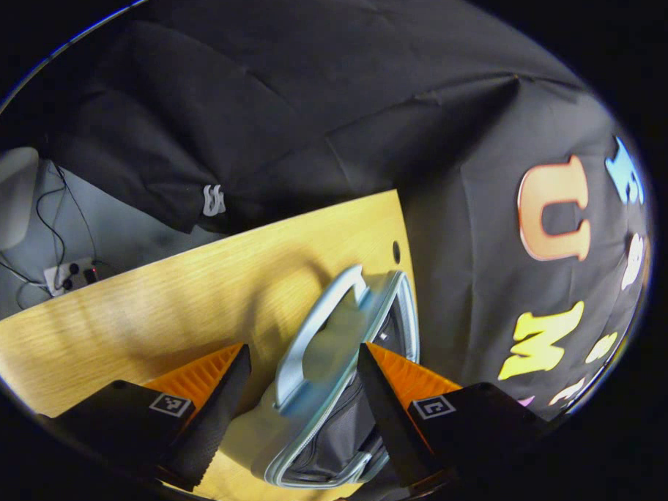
far object point (122, 193) vs point (243, 109):
point (122, 193)
measured depth of point (204, 372) (millimeters):
89
lens-to-point (431, 111) distance (millimeters):
458
point (149, 354) z distance from camera (millimeters):
92
point (294, 295) distance to camera (millimeters):
208
point (327, 180) distance from viewpoint (millimeters):
673
